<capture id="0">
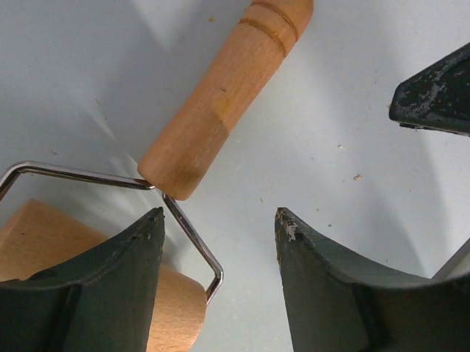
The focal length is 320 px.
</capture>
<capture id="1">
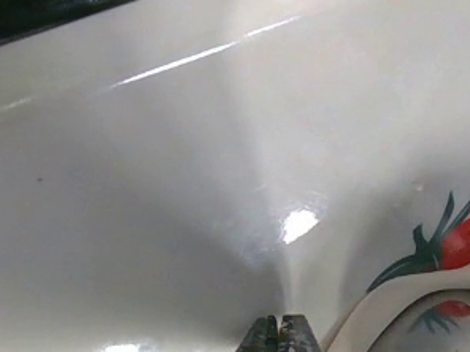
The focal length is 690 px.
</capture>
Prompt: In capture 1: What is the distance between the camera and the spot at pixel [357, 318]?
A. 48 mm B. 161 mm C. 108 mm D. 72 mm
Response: B.

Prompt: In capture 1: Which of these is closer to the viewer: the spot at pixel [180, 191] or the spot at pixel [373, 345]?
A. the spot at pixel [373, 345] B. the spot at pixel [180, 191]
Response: B.

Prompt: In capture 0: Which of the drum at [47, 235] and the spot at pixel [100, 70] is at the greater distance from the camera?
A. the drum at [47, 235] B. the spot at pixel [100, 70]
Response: B.

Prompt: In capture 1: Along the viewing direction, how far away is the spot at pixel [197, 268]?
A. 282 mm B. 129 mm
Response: B.

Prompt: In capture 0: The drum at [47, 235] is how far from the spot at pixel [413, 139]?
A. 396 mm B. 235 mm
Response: B.

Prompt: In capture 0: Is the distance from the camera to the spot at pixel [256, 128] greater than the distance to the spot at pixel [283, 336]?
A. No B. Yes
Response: A.

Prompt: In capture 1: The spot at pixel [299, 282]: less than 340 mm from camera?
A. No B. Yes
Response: B.

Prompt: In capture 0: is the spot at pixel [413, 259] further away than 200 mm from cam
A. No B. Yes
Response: B.

